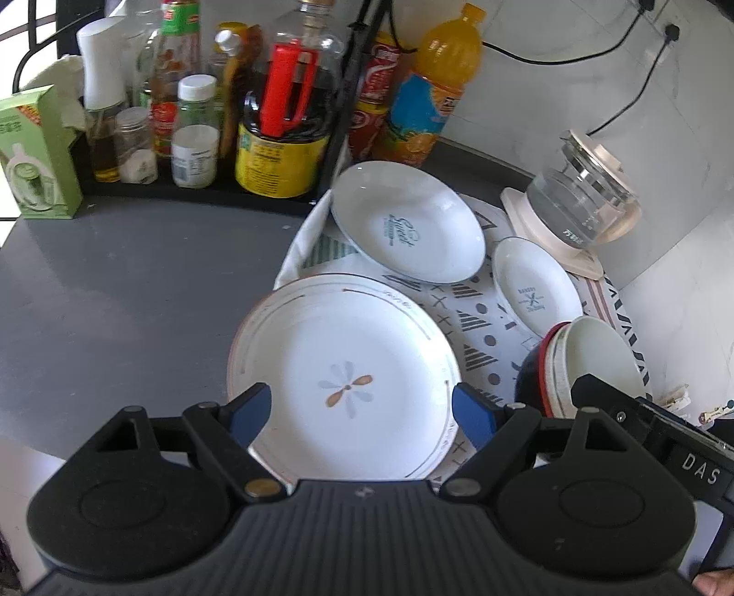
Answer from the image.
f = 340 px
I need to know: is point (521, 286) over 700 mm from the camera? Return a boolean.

false

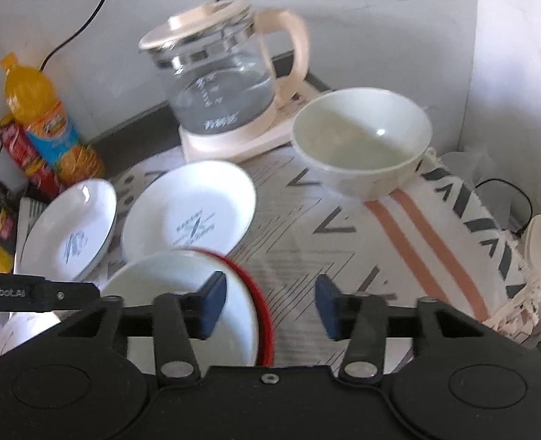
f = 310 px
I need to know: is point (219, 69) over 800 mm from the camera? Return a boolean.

false

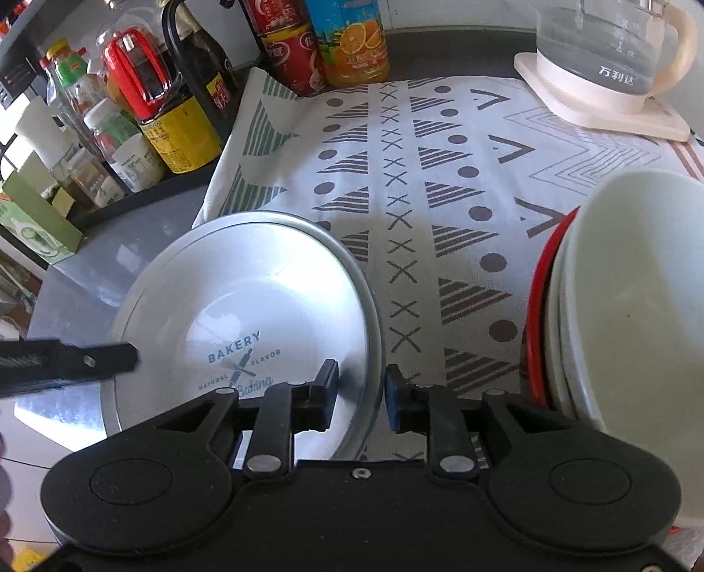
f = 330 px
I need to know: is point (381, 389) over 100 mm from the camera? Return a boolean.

true

